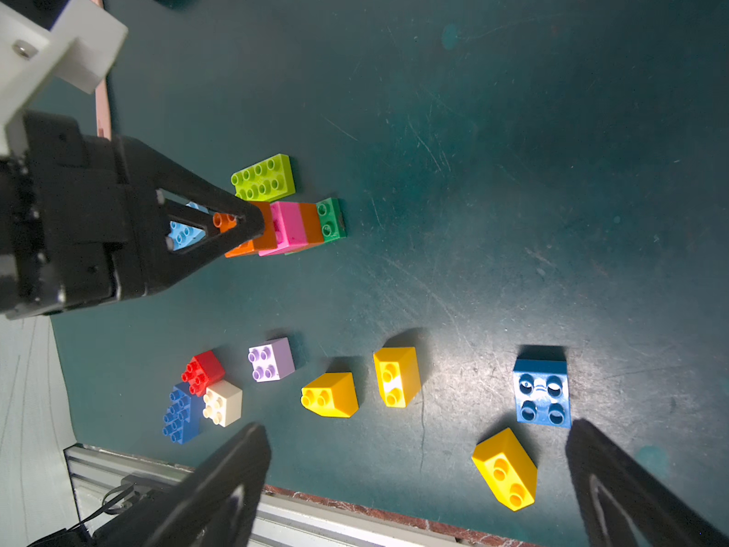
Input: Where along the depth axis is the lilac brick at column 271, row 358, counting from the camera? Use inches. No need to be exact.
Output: Close to 11 in.
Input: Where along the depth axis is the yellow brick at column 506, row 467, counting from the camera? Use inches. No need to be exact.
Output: Close to 8 in.
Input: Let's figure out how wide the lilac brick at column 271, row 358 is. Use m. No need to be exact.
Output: About 0.04 m.
